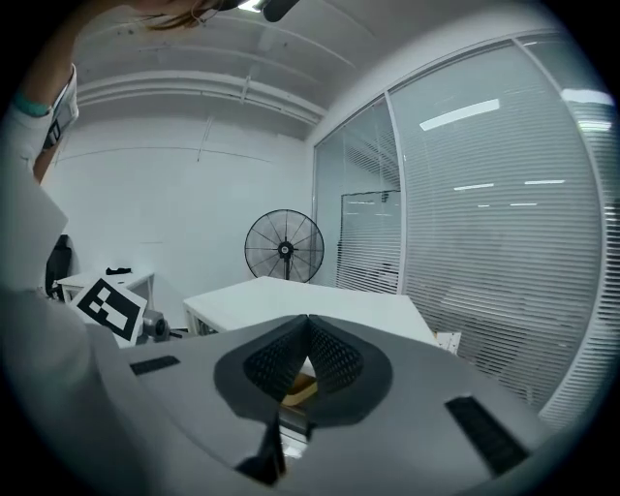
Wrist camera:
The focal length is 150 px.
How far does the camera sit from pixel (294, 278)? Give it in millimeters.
1480

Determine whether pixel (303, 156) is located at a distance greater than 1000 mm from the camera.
Yep

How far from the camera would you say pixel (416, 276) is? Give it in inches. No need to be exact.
29

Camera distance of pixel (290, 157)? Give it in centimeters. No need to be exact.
180

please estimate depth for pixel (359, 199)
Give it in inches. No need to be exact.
44

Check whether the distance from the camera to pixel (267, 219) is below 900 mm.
Nope

